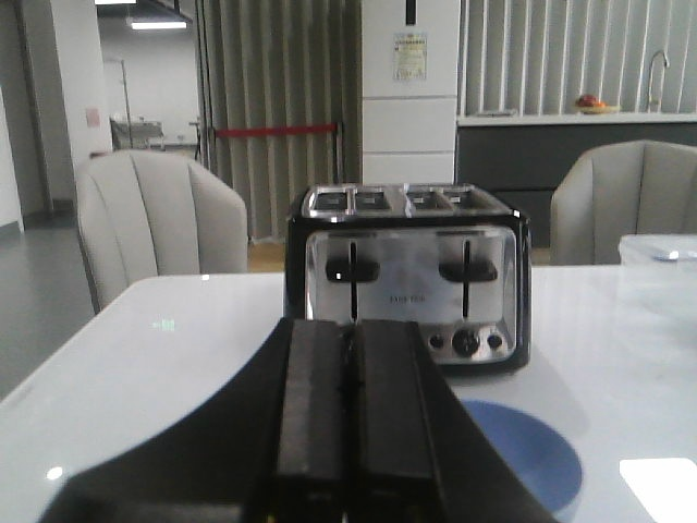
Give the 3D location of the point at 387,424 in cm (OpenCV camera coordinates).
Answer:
(0.6, 2.8, 8.0)

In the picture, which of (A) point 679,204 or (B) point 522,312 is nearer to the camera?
(B) point 522,312

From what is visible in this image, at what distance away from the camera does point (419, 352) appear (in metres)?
0.10

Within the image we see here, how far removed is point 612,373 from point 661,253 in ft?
0.84

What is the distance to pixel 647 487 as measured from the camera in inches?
15.90

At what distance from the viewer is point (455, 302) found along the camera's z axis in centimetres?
54.5

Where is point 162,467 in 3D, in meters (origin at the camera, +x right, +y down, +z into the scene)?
(-0.022, 0.027, 0.064)

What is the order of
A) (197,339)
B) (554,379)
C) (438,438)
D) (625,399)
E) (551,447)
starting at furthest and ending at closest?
(197,339), (554,379), (625,399), (551,447), (438,438)

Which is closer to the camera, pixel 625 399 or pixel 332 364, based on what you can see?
pixel 332 364

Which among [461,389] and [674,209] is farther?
[674,209]

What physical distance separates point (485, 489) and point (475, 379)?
1.734 feet

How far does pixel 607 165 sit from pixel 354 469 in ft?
5.92

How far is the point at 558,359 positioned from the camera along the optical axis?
61.2 cm

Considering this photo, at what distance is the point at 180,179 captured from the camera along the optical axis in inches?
63.05

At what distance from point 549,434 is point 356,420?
13.77 inches

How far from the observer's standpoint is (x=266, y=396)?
84 millimetres

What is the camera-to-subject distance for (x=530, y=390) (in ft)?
1.79

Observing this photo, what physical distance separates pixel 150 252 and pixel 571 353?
125.3cm

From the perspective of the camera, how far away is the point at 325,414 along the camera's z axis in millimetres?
84

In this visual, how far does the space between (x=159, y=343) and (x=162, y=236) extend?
97.1 cm

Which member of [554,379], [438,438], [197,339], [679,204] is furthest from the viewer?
[679,204]

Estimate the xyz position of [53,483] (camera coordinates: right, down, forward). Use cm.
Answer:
(-23.0, 19.1, 41.8)

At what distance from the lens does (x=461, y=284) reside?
0.54m
